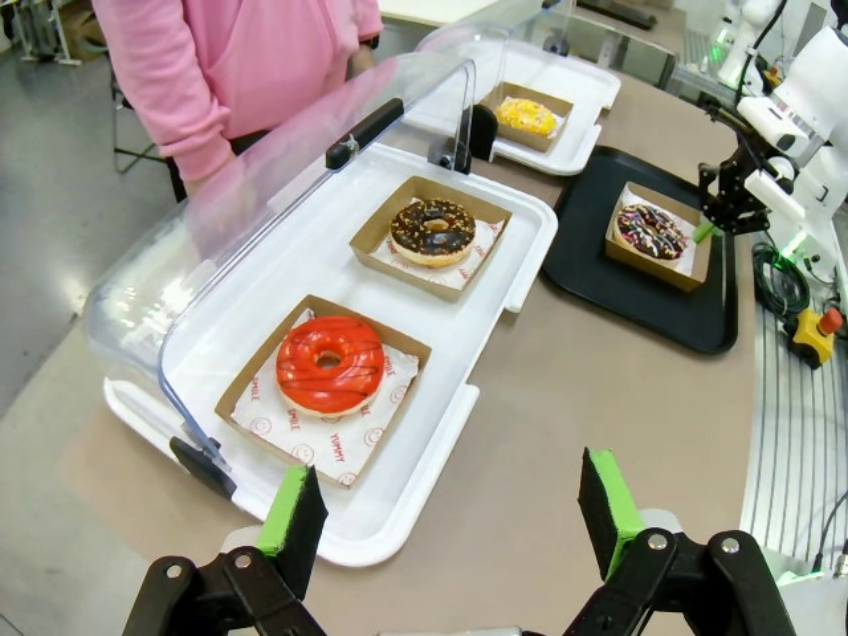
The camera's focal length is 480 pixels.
Prompt: From the camera, how far is the white tray seen at (301, 259), in centimetres?
Response: 50.3 centimetres

Prompt: How wide do my fingers need to spread to hold the red donut, in centimetres?
Response: 9.0 centimetres

Prompt: how far between the red donut seen at (331, 358) and the white tray seen at (301, 259)
Give it in centimetres.
Response: 15.9 centimetres

